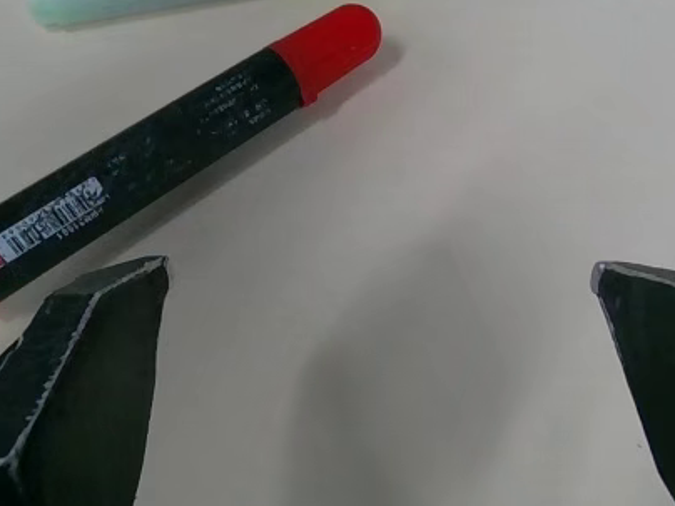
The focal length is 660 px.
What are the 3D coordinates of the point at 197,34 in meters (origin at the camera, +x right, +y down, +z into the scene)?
(-0.043, -0.067, 0.197)

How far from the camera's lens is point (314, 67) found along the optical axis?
17.6 cm

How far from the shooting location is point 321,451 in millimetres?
139

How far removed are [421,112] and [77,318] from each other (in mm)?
134

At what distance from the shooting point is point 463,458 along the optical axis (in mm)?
140

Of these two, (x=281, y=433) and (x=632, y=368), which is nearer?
(x=632, y=368)

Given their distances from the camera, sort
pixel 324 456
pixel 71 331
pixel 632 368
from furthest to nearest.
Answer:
pixel 324 456 → pixel 632 368 → pixel 71 331

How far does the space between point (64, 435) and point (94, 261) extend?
10.4 cm

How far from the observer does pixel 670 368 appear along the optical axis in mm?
84

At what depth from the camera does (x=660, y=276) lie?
0.090 metres

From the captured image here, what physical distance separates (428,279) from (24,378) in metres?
0.109

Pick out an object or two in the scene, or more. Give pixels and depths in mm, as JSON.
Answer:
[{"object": "marker", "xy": [157, 156], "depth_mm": 159}]

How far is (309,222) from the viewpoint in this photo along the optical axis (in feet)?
0.555

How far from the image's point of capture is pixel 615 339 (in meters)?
0.100

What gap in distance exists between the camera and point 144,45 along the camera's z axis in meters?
0.194

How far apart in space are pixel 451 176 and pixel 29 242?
4.16 inches

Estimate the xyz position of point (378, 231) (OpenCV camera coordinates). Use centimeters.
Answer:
(1.0, -0.6, 16.8)

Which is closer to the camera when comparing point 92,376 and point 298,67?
point 92,376
